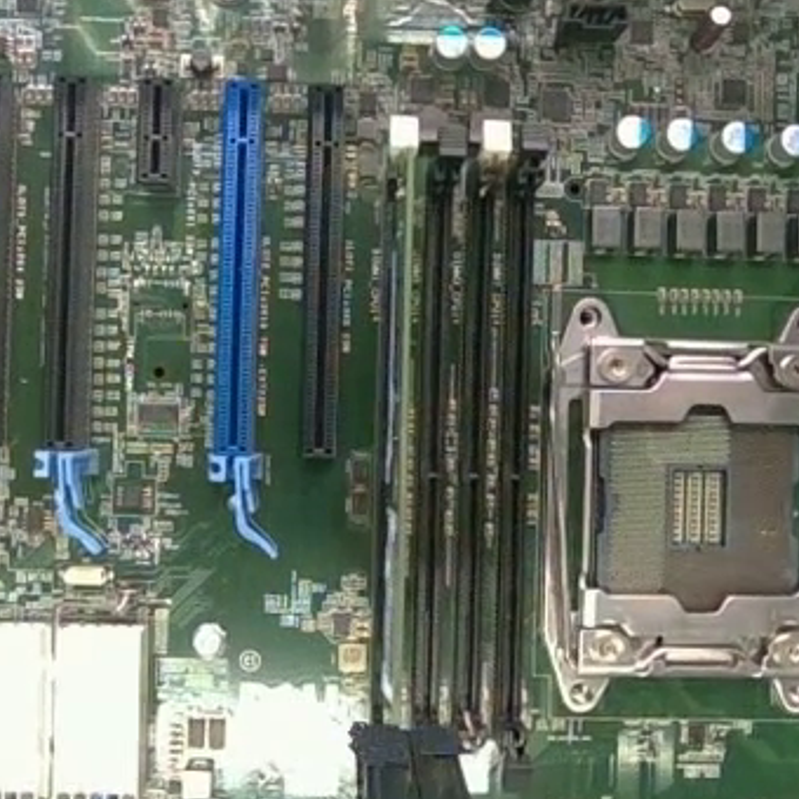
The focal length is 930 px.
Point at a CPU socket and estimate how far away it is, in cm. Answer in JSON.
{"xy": [696, 461], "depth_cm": 23.2}
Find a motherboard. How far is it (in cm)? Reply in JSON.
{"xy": [424, 320], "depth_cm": 23.1}
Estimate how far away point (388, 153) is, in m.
0.231
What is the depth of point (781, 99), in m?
0.237
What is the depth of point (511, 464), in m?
0.231
